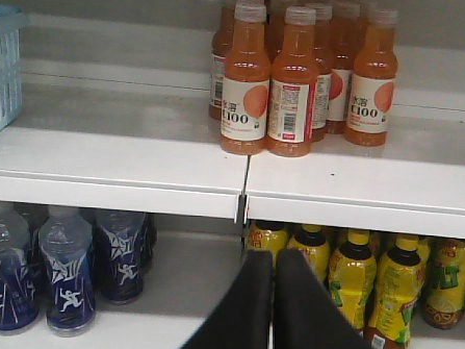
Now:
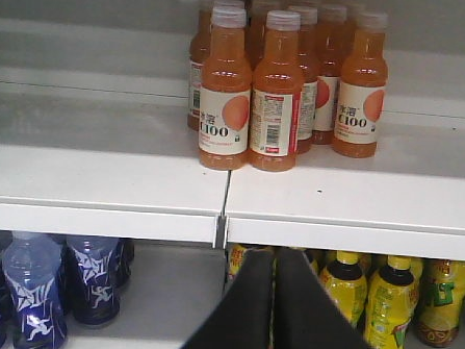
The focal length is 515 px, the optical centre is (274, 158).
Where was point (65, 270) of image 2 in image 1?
[94, 248]
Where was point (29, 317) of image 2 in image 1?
[62, 289]
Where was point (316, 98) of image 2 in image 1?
[330, 90]
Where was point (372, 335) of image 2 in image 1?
[381, 313]
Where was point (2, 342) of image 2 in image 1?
[35, 314]
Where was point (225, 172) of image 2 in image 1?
[244, 156]
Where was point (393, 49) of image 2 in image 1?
[403, 44]
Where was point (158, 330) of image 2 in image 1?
[179, 307]
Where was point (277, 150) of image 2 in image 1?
[293, 137]
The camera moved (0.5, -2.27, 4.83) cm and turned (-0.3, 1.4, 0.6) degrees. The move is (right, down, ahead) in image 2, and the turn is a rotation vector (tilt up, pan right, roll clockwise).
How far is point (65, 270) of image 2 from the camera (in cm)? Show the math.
In image 1: (94, 248)
Lens distortion: small
With the camera's turn undone = (94, 248) rotated by (0.3, -1.4, -0.6) degrees = (81, 248)
Parallax in y = 248 - 270 = -22 px
Pixels from centre = 248 - 158 = 90 px
Depth = (focal length × move down - pixels from centre × move ahead) / parallax = (515 × (-2.27) - 90 × 4.83) / (-22) = (-1169.05 - 434.7) / (-22) = -1603.75 / (-22) = 72.9 cm
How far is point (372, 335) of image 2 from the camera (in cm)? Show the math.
In image 1: (381, 313)
Lens distortion: small
With the camera's turn undone = (381, 313) rotated by (0.3, -1.4, -0.6) degrees = (369, 308)
Parallax in y = 308 - 335 = -27 px
Pixels from centre = 308 - 158 = 150 px
Depth = (focal length × move down - pixels from centre × move ahead) / parallax = (515 × (-2.27) - 150 × 4.83) / (-27) = (-1169.05 - 724.5) / (-27) = -1893.55 / (-27) = 70.1 cm
